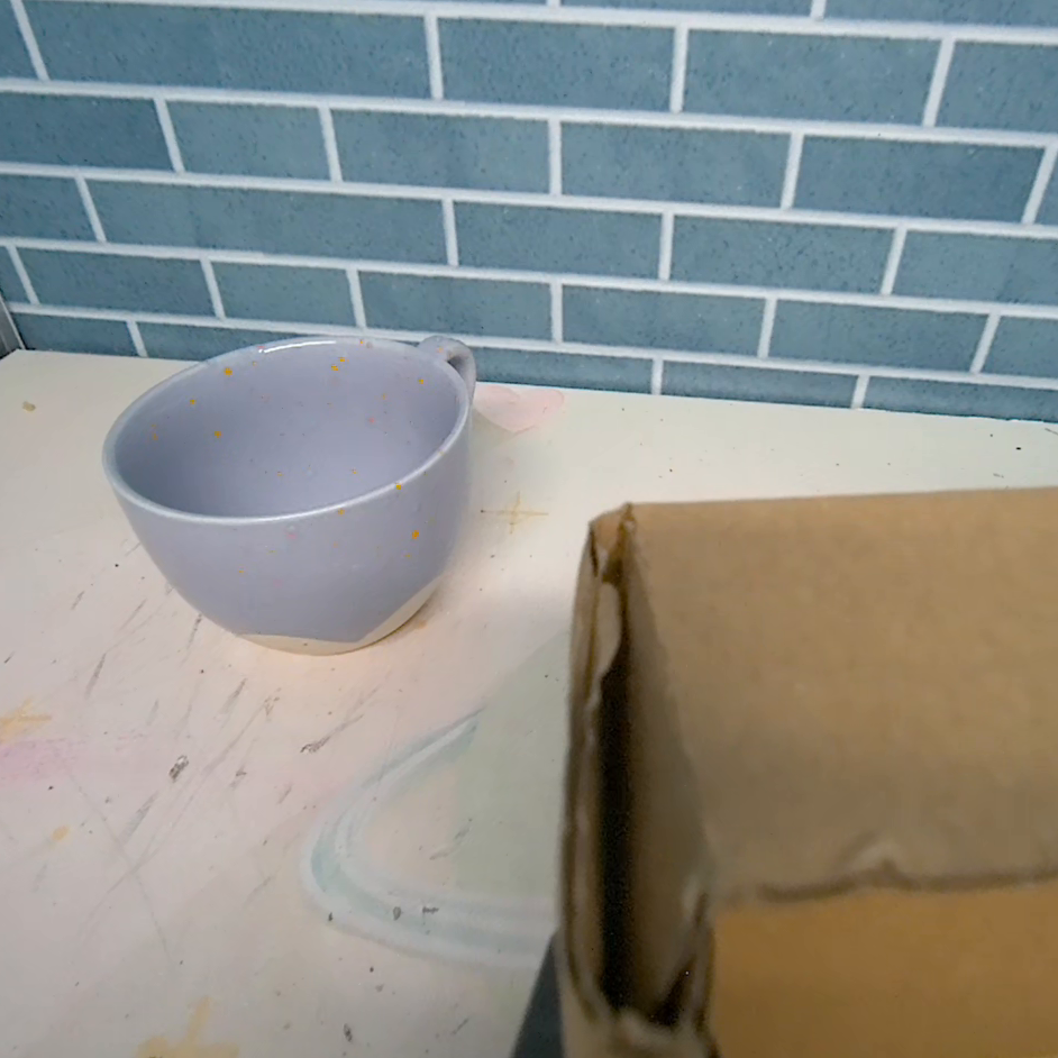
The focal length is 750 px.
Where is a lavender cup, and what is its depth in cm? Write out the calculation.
Position in the image: (286, 465)
Edge pixels: (289, 340), (289, 649)
Size in the image = 649 − 340 = 309 px
Actual size ≈ 12.2 cm
Depth = focal length × actual size ÷ size in the image = 750 × 12.2 ÷ 309 = 29.6 cm
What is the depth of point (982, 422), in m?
0.43
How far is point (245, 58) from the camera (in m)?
0.40
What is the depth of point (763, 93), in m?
0.39
